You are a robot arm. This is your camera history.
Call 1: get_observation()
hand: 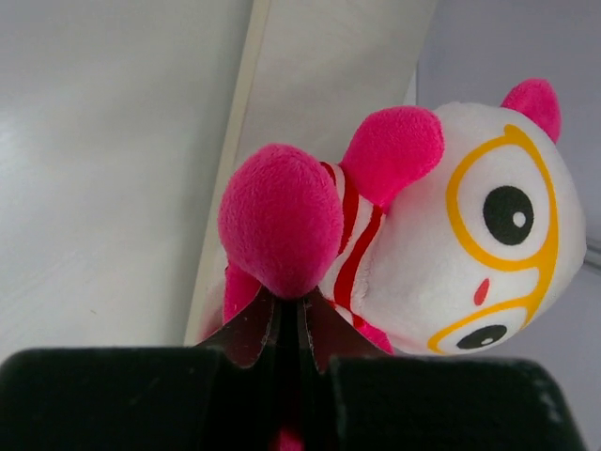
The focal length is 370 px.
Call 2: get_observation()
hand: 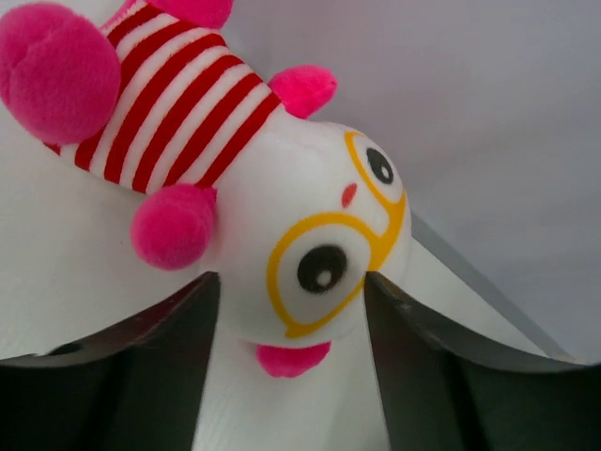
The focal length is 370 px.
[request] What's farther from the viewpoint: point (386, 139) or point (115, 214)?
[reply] point (386, 139)
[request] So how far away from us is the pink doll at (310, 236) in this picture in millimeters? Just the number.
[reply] 140
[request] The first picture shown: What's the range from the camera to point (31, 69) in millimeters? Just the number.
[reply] 205
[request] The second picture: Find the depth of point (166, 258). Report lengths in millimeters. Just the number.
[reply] 124
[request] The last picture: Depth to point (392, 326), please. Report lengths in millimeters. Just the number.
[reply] 108
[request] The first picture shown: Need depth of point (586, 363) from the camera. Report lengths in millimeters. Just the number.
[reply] 446
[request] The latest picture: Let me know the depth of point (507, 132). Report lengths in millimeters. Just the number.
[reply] 209
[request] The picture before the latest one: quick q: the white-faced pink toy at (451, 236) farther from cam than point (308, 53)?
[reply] no
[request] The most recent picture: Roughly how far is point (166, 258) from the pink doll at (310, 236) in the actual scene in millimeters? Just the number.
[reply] 52
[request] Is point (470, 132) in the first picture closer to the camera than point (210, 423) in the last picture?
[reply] yes
